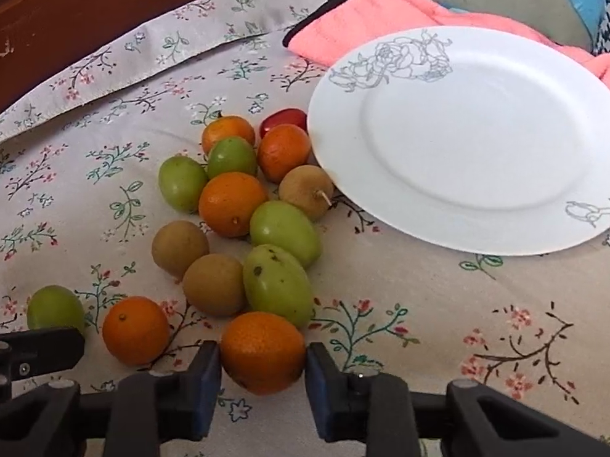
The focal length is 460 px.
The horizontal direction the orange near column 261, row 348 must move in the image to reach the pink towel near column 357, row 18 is right.
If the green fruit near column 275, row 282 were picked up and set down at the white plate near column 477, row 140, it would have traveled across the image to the right.
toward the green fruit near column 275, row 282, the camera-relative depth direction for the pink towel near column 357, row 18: closer
